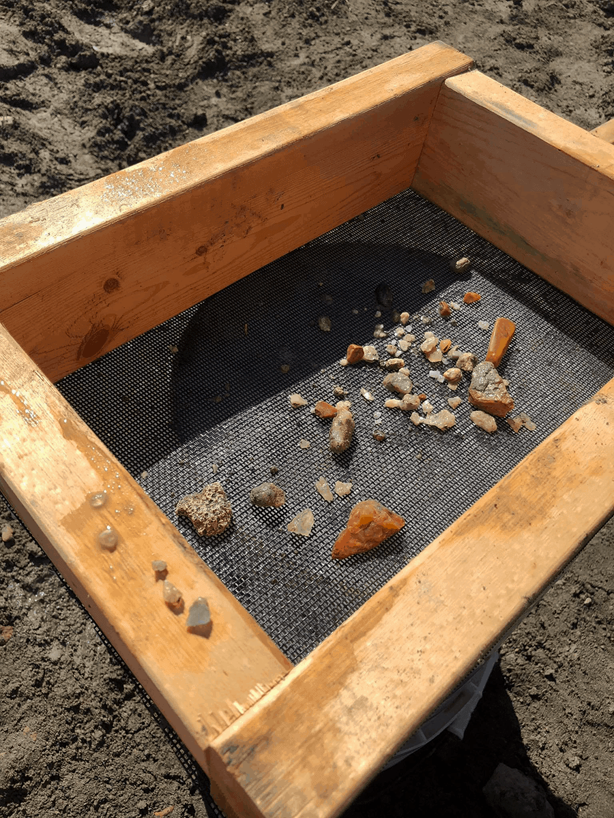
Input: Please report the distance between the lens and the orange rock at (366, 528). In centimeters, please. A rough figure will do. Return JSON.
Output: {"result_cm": 44}
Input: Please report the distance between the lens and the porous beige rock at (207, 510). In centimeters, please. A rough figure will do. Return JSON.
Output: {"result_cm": 44}
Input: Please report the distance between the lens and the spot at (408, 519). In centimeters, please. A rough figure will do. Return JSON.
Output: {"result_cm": 46}
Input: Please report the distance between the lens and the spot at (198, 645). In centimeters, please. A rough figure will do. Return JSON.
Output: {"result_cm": 33}
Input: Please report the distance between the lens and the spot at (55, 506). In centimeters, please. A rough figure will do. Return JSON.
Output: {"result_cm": 35}
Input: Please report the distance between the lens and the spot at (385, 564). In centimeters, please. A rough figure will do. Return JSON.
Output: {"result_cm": 44}
